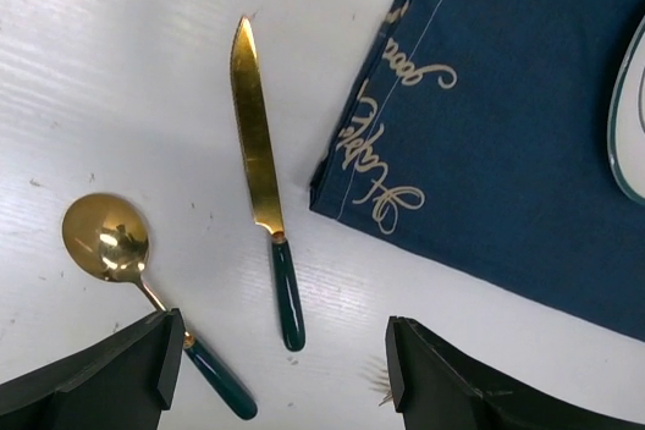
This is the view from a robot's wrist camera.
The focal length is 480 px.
Measured only along the gripper's pointing direction, how far away from the fingertips is the knife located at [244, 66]? around 14.4 cm
Figure out the distance from the fingertips to the spoon. around 14.5 cm
The knife sideways from the fingers: how far? left by 2.2 cm
